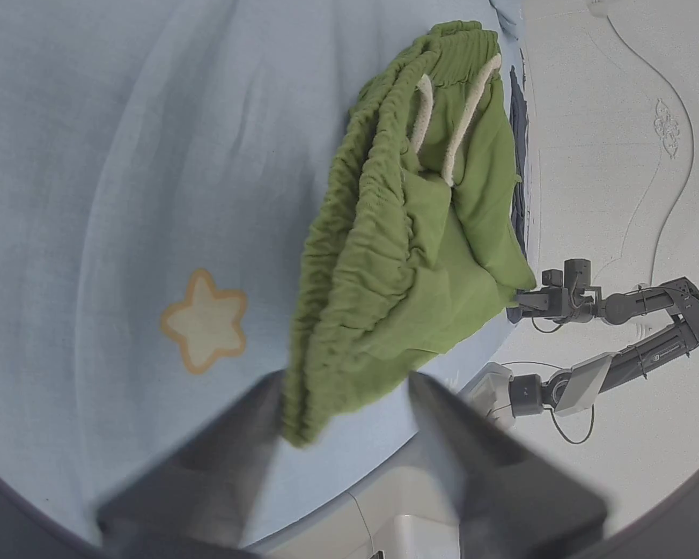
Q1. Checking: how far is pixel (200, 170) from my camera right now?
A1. around 86 mm

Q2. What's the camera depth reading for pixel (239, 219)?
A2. around 101 mm

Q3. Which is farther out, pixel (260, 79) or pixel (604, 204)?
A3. pixel (604, 204)

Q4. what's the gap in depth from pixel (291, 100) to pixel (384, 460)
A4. around 114 mm

